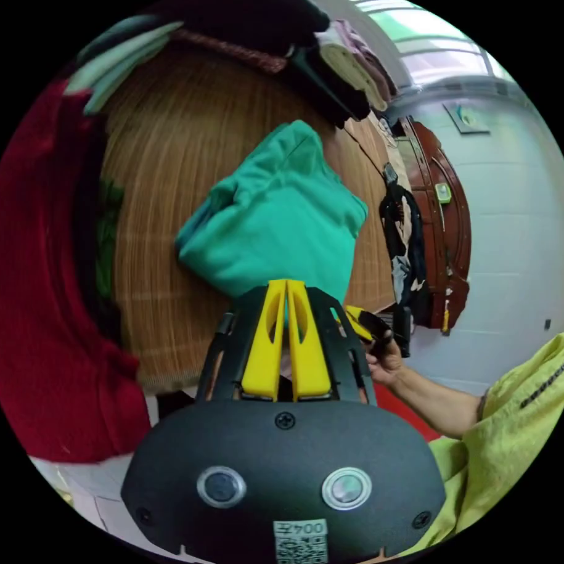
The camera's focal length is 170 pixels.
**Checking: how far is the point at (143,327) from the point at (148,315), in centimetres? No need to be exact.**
2 cm

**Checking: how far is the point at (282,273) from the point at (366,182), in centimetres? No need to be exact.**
85 cm

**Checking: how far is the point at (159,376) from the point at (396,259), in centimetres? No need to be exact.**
133 cm

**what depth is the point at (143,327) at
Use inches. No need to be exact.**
8 in

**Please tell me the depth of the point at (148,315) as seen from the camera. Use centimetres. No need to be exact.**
21 cm

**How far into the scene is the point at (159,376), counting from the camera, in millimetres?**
211 mm

